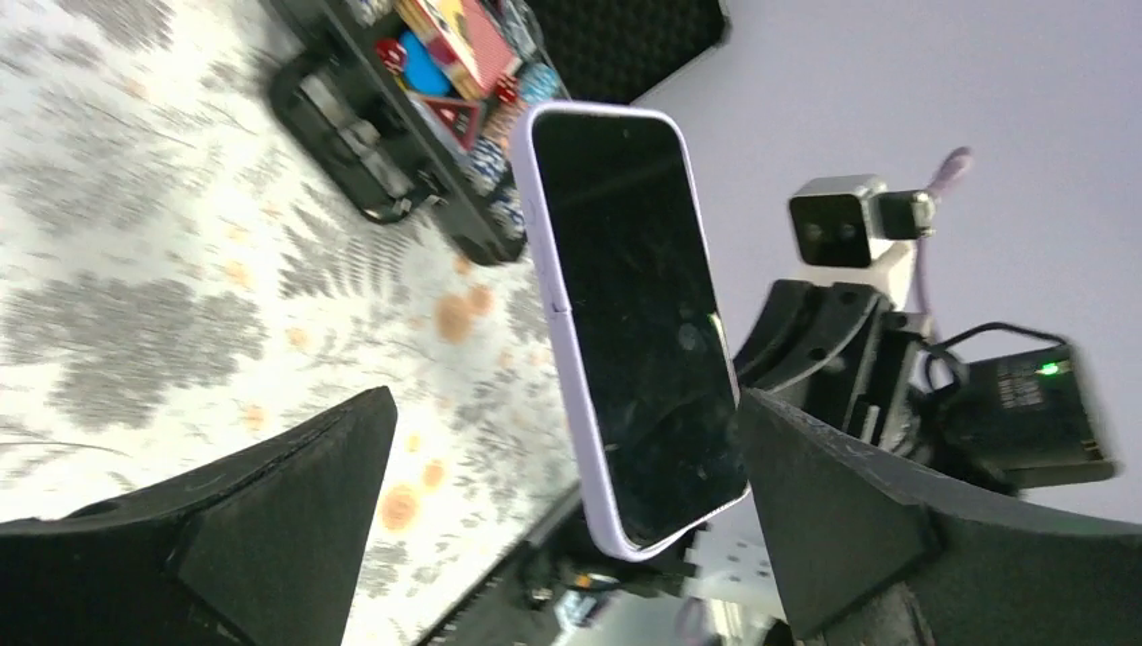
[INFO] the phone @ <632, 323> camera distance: 19.7 centimetres
